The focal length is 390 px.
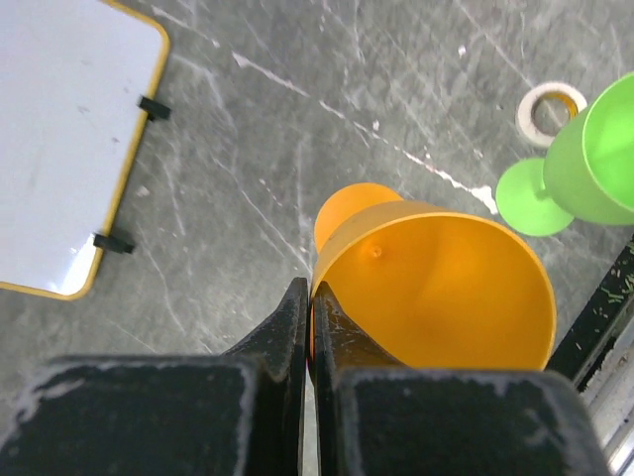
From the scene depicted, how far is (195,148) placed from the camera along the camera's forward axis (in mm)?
417

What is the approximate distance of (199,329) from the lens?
402 mm

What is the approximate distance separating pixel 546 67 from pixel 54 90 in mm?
474

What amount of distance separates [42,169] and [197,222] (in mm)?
153

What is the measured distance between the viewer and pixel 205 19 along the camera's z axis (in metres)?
0.427

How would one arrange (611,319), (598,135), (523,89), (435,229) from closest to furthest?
1. (435,229)
2. (598,135)
3. (611,319)
4. (523,89)

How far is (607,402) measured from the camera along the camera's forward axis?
34.0 centimetres

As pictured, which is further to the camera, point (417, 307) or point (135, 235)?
point (135, 235)

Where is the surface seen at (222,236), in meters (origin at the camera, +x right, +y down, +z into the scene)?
(-0.098, -0.004, 0.406)

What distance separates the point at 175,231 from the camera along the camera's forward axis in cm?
41.4

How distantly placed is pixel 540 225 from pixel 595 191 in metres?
0.158

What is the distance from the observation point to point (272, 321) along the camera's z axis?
10.0 cm

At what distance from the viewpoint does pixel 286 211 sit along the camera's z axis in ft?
1.304

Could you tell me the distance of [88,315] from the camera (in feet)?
1.383

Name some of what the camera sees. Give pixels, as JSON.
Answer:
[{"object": "orange glass", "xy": [446, 288]}]

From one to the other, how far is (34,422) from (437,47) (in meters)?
0.435

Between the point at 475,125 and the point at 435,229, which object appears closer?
the point at 435,229

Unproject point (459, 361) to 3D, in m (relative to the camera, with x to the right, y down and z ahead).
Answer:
(0.060, 0.051, 0.162)
